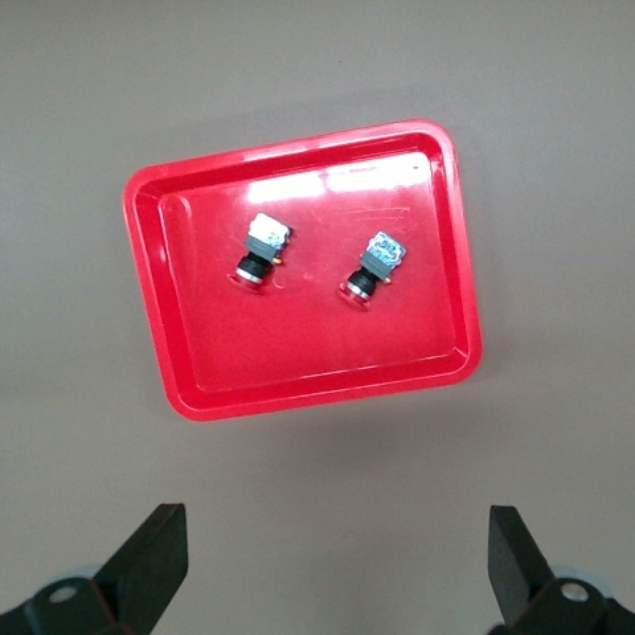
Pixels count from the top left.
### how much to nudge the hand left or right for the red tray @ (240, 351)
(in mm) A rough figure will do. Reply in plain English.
133 millimeters to the left.

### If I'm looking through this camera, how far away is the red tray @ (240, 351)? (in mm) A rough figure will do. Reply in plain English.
Estimated at 555 millimeters.

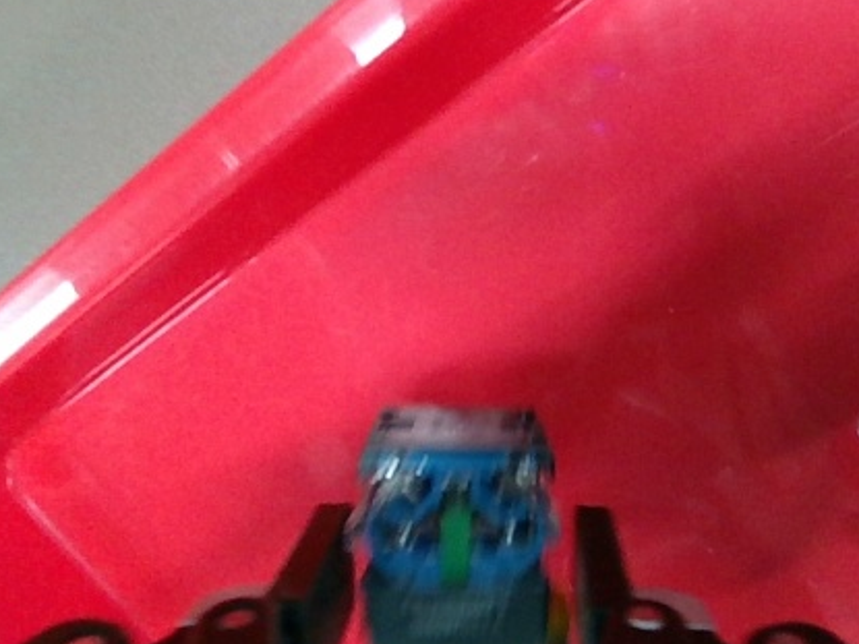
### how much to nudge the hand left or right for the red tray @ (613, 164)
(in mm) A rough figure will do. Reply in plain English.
31 millimeters to the right.

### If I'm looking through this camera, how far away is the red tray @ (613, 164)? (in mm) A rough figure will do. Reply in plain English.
Estimated at 166 millimeters.

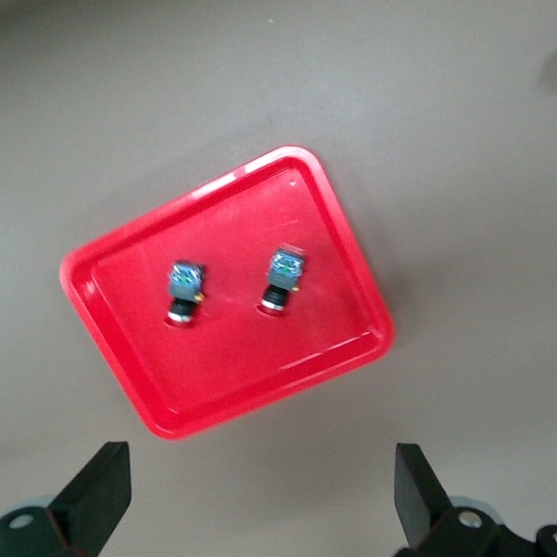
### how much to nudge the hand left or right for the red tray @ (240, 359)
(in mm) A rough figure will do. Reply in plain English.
55 millimeters to the left.

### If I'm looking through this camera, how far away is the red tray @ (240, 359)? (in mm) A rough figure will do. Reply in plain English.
Estimated at 563 millimeters.

